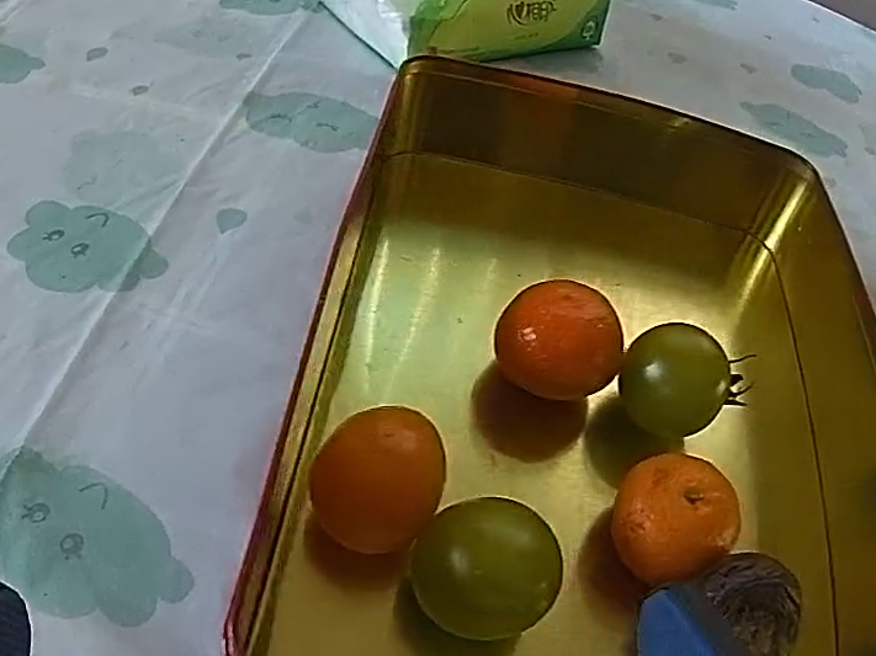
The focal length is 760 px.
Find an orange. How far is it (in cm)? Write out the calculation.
Position in the image: (383, 467)
Endpoints: (326, 532), (433, 425)
Size in the image = √((433 - 326)² + (532 - 425)²) = 151 px
Real size ≈ 3.9 cm
Depth = focal length × real size / size in the image = 760 × 3.9 / 151 = 19.6 cm
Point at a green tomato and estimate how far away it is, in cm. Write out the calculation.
Position in the image: (486, 566)
Endpoints: (433, 620), (538, 516)
Size in the image = √((538 - 433)² + (620 - 516)²) = 148 px
Real size ≈ 3.6 cm
Depth = focal length × real size / size in the image = 760 × 3.6 / 148 = 18.5 cm
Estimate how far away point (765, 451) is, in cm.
23.1
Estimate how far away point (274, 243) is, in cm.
27.6
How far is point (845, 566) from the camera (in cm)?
19.5
